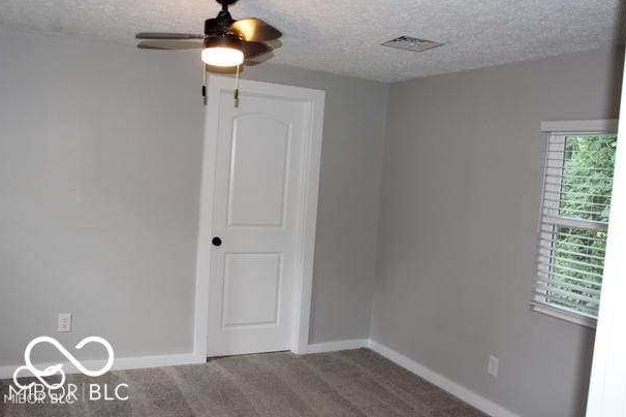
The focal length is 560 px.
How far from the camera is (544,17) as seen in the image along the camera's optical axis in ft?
8.51

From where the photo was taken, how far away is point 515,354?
3.52 m

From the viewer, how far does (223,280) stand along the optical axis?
4.31 meters

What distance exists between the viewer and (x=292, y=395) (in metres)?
3.71

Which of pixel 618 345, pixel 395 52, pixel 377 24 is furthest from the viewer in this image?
pixel 395 52

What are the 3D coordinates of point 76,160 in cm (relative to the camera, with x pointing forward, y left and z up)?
(371, 158, 32)

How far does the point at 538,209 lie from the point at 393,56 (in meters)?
1.34

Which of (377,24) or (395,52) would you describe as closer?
(377,24)

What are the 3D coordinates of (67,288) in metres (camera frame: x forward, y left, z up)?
(3.75, 1.66, -0.54)

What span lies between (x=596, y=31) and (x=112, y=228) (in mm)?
3165

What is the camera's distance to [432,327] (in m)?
4.21

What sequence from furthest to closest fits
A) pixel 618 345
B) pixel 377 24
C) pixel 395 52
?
pixel 395 52 → pixel 377 24 → pixel 618 345

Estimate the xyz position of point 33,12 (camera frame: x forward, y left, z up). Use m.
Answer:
(3.06, 1.55, 1.08)

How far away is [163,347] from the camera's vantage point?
4.06 meters

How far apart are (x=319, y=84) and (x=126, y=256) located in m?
1.99

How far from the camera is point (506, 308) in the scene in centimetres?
360

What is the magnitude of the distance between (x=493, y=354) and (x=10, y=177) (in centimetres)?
334

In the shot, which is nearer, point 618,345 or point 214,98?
point 618,345

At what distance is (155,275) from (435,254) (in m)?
2.08

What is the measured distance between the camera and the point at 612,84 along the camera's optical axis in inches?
119

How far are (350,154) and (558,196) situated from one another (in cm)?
179

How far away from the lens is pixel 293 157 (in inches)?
177

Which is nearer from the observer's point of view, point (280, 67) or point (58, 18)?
point (58, 18)
